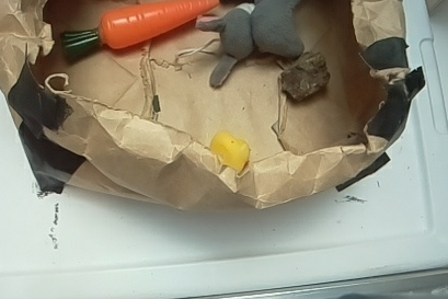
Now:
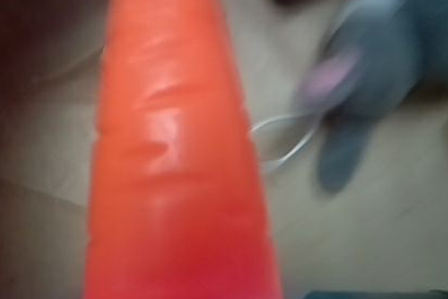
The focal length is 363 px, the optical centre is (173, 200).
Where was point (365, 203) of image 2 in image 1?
[224, 96]
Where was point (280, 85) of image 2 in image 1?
[205, 36]
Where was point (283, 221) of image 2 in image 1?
[186, 91]
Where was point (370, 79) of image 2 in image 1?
[230, 34]
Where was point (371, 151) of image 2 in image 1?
[235, 76]
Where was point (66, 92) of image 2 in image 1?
[116, 7]
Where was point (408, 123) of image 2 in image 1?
[255, 69]
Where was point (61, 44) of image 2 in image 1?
out of view
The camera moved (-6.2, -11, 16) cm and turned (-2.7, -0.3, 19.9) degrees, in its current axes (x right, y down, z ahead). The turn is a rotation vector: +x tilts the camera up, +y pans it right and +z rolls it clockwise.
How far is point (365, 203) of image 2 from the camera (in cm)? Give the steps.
In image 1: (224, 96)
Lens distortion: small
Without the rotation = (224, 96) rotated by (2.7, 0.3, -19.9) degrees = (185, 66)
Shift in x = 185 - 365 = -180 px
Pixels from centre = 185 - 173 = 12 px
Depth = (focal length * move right - pixels from centre * move ahead) / shift = (363 * (-6.2) - 12 * 16) / (-180) = (-2250.6 - 192) / (-180) = -2442.6 / (-180) = 13.6 cm
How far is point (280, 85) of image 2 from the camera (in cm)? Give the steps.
In image 1: (205, 36)
Lens distortion: small
Without the rotation = (205, 36) rotated by (2.7, 0.3, -19.9) degrees = (146, 14)
Shift in x = 146 - 280 = -134 px
Pixels from centre = 146 - 173 = -27 px
Depth = (focal length * move right - pixels from centre * move ahead) / shift = (363 * (-6.2) - (-27) * 16) / (-134) = (-2250.6 - (-432)) / (-134) = -1818.6 / (-134) = 13.6 cm
